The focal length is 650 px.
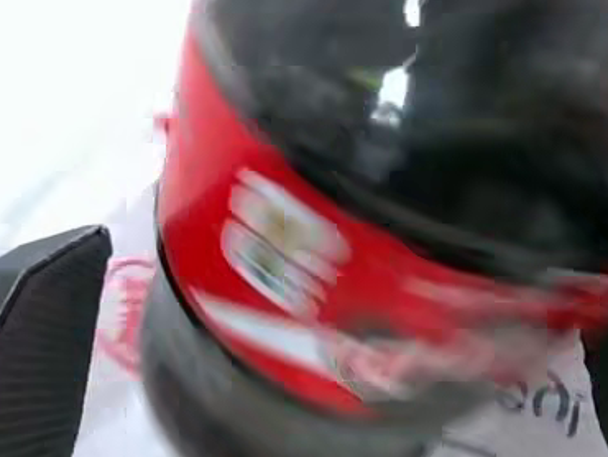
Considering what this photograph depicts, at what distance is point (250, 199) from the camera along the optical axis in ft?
0.208

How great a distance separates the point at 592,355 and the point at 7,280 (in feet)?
0.240

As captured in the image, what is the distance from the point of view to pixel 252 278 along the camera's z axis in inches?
2.66

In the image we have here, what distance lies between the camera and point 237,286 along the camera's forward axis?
0.230 ft

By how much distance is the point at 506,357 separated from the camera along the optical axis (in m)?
0.072

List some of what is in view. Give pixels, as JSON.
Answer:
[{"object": "dark cola bottle", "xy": [416, 181]}]

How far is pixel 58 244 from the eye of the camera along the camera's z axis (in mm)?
82

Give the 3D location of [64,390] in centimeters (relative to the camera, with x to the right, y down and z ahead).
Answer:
(-3.0, 2.0, 8.1)

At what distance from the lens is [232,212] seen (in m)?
0.066

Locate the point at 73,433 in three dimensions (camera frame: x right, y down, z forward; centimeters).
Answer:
(-2.9, 2.6, 8.1)

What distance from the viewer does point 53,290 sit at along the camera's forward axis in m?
0.077

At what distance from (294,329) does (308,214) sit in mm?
15

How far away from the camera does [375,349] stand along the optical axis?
65 millimetres
